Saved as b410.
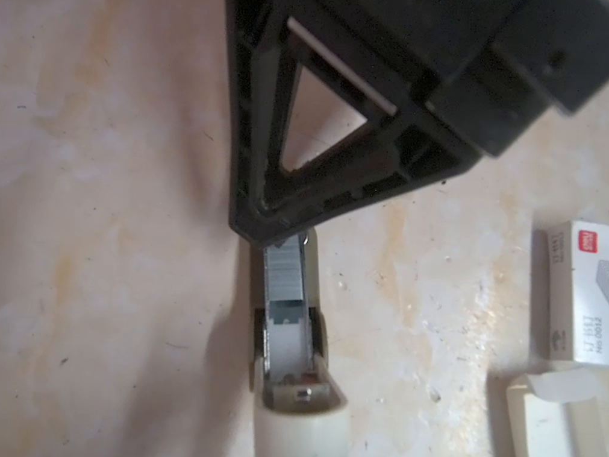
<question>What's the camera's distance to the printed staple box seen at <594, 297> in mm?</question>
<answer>160 mm.</answer>
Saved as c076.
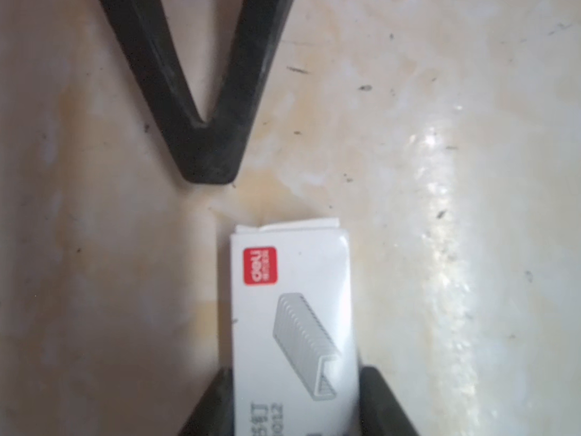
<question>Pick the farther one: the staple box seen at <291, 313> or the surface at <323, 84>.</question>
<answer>The surface at <323, 84>.</answer>
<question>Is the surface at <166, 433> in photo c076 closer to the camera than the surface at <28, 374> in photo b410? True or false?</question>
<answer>True.</answer>
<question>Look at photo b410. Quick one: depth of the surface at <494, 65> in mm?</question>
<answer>74 mm.</answer>
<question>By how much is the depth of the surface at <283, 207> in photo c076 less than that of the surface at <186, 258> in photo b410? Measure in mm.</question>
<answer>57 mm.</answer>
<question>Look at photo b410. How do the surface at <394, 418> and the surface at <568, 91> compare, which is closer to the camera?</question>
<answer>The surface at <568, 91>.</answer>
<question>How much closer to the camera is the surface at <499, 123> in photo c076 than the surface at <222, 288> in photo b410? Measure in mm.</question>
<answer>56 mm.</answer>
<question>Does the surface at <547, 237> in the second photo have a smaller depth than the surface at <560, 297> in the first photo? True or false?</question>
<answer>True.</answer>
